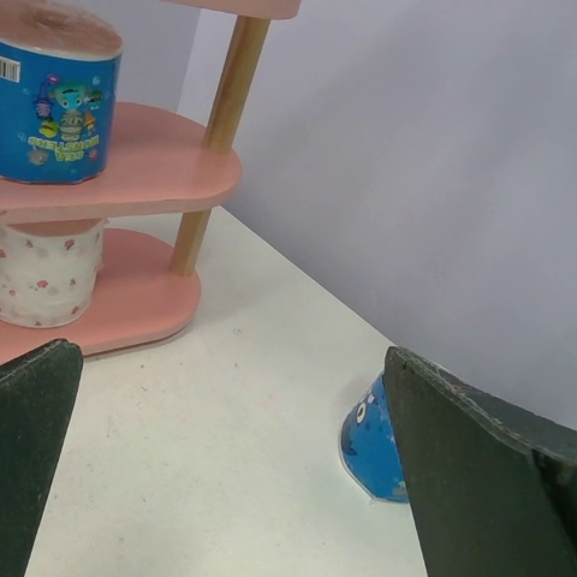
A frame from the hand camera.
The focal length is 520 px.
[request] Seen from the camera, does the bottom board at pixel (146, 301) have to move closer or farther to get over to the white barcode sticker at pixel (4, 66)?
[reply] closer
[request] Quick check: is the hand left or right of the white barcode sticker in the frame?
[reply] right
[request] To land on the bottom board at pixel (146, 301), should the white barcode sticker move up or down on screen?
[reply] down
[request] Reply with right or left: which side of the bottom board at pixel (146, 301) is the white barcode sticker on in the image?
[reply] left
